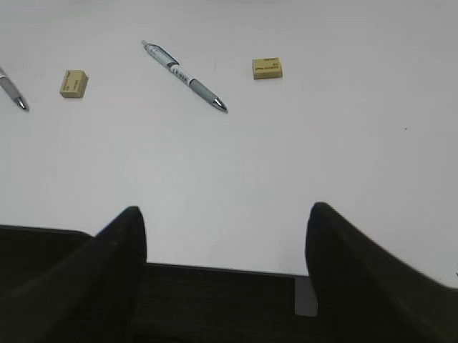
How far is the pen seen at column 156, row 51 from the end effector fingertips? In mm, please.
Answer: 354 mm.
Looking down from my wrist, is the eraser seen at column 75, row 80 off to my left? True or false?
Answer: True
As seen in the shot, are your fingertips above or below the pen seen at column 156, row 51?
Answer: In the shot, the fingertips are below the pen seen at column 156, row 51.
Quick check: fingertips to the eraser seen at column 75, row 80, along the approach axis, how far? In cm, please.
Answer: 31.4 cm or so.
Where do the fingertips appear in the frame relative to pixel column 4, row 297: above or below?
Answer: In the frame, the fingertips are above pixel column 4, row 297.
